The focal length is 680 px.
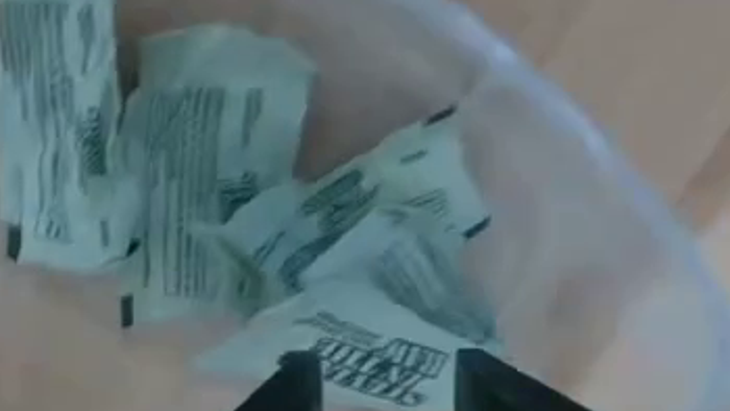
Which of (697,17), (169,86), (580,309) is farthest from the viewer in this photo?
(580,309)

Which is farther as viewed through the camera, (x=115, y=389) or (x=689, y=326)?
(x=689, y=326)

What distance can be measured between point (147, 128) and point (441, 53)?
54 millimetres

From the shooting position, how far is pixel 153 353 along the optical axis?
0.447ft

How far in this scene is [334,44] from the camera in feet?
0.393

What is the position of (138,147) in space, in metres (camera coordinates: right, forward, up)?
(-0.038, 0.111, 0.010)

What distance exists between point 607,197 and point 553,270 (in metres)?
0.019

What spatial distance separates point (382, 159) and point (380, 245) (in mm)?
16

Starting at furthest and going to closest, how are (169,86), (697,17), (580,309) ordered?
(580,309)
(697,17)
(169,86)

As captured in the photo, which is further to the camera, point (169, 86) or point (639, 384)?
point (639, 384)

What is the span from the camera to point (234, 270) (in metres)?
0.124

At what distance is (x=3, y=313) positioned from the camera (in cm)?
12.6

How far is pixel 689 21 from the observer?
132 millimetres

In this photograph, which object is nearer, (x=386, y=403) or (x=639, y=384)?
(x=386, y=403)

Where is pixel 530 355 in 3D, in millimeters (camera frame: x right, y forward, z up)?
(38, 157, -35)

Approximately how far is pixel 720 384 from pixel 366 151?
0.116m

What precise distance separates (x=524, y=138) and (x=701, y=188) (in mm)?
44

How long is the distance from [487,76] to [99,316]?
0.088 meters

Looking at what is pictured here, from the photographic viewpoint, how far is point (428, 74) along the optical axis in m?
0.126

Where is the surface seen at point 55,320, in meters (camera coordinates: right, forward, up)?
(-0.061, 0.129, -0.023)

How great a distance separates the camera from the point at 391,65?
0.124m

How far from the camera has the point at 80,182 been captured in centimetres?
11.1

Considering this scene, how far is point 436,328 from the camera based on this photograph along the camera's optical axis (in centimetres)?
12.9
